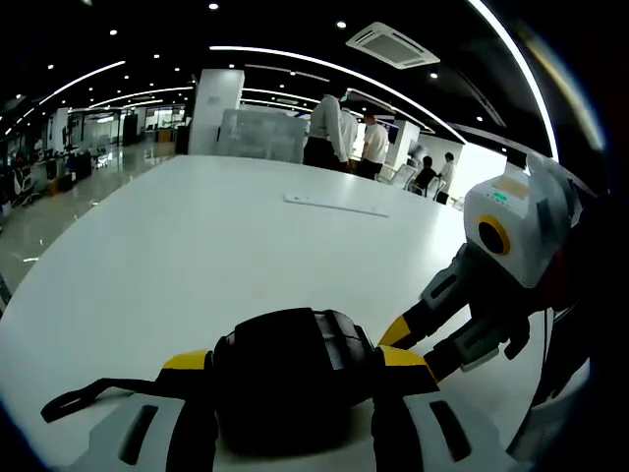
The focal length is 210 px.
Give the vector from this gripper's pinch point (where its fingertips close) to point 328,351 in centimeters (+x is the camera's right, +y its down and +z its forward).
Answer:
(0.6, -1.6, -3.8)

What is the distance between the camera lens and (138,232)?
23.6 cm

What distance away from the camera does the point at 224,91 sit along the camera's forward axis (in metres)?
3.209

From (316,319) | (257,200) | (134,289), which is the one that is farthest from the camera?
(257,200)

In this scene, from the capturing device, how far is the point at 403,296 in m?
0.252

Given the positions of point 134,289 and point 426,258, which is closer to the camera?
point 134,289

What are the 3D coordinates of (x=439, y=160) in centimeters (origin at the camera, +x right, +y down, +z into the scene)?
(408.2, -266.3, 499.3)

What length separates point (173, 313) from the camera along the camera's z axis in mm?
156

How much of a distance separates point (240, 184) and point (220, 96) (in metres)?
4.363

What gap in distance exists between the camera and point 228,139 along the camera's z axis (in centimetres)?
95.1

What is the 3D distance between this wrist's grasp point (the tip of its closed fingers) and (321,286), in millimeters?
124

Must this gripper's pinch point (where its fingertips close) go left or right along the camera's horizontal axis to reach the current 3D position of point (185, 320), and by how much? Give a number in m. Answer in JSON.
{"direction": "left", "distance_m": 0.109}

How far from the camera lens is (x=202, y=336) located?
0.483 feet

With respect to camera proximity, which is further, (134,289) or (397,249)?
(397,249)

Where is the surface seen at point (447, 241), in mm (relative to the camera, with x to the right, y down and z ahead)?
(413, -20, 506)

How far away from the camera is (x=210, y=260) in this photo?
0.231 m

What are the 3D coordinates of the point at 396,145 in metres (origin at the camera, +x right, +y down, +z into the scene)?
(2.690, -3.055, 5.221)

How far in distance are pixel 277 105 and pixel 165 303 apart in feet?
21.137

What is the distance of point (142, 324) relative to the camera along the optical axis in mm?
134

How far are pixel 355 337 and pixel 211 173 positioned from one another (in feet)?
1.980

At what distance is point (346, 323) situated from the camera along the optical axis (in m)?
0.094

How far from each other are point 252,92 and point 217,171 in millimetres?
6089

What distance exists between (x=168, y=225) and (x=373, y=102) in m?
6.300

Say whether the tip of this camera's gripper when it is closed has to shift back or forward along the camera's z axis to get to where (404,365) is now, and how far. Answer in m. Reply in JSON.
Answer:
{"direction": "back", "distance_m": 0.038}

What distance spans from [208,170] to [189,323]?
0.547 metres

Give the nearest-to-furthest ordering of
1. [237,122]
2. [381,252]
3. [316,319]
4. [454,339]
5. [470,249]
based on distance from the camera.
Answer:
[316,319]
[454,339]
[470,249]
[381,252]
[237,122]
